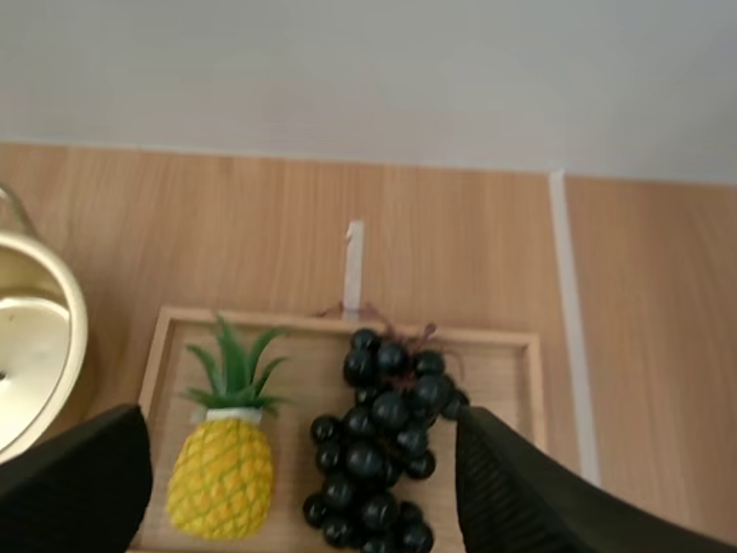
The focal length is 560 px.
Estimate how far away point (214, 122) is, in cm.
43.5
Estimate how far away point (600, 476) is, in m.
0.36
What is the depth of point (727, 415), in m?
0.38
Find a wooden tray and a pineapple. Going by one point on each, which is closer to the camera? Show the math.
Wooden tray: pixel (499, 377), depth ≈ 38.3 cm
Pineapple: pixel (220, 489), depth ≈ 29.5 cm
Depths: 29.5 < 38.3
Closer: pineapple
